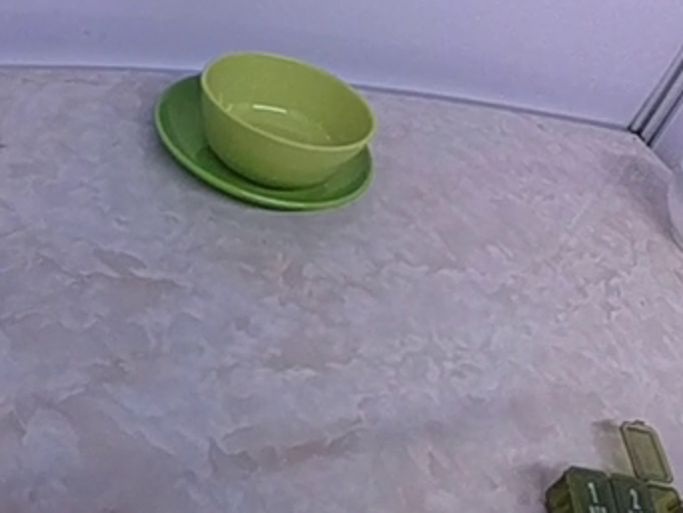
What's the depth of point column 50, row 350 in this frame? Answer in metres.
0.299 metres
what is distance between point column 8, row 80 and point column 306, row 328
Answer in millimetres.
272 millimetres
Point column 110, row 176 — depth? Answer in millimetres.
403 millimetres
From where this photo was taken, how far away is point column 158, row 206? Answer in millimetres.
398 millimetres
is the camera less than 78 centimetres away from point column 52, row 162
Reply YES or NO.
YES
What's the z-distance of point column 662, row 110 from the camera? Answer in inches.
33.5 inches
